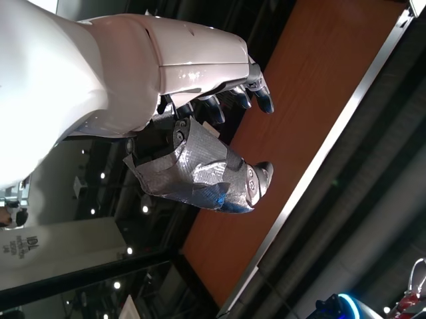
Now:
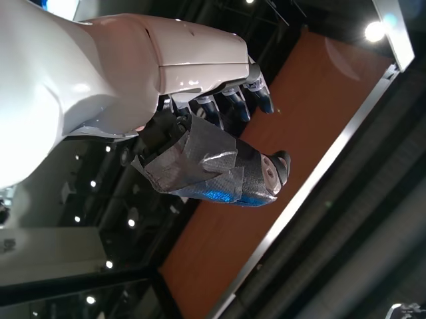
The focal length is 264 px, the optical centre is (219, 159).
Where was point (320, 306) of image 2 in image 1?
[338, 268]
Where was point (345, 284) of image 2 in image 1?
[361, 245]
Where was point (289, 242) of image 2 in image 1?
[302, 211]
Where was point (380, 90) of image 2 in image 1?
[392, 42]
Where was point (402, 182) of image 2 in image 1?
[412, 139]
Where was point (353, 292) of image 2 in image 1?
[370, 251]
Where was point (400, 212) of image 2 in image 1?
[412, 169]
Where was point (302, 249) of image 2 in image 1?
[316, 216]
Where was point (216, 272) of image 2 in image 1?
[237, 248]
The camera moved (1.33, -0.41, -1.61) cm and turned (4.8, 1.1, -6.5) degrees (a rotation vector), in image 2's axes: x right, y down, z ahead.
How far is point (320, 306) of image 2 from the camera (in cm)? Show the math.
Match in image 1: (338, 268)
Lens distortion: small
Without the rotation = (338, 268) rotated by (-4.8, -1.1, 6.5) degrees = (322, 307)
Shift in x = 322 - 320 = 2 px, too small to triangulate
Depth ≈ 260.7 cm
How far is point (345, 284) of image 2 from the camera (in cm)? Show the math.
Match in image 1: (361, 245)
Lens distortion: small
Without the rotation = (361, 245) rotated by (-4.8, -1.1, 6.5) degrees = (347, 285)
Shift in x = 347 - 345 = 2 px, too small to triangulate
Depth ≈ 249.7 cm
